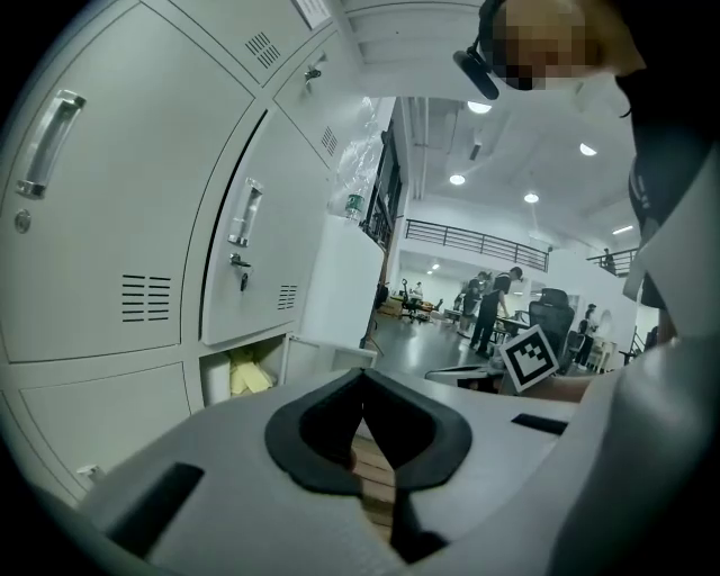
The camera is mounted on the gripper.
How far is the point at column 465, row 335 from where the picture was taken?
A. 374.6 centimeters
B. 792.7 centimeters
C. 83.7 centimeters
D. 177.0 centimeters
A
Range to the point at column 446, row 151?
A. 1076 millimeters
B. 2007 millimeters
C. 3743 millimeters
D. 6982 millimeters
C
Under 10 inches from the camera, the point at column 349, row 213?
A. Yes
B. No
B
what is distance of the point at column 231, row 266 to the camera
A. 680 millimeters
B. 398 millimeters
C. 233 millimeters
C
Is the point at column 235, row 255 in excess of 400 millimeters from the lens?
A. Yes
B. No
B
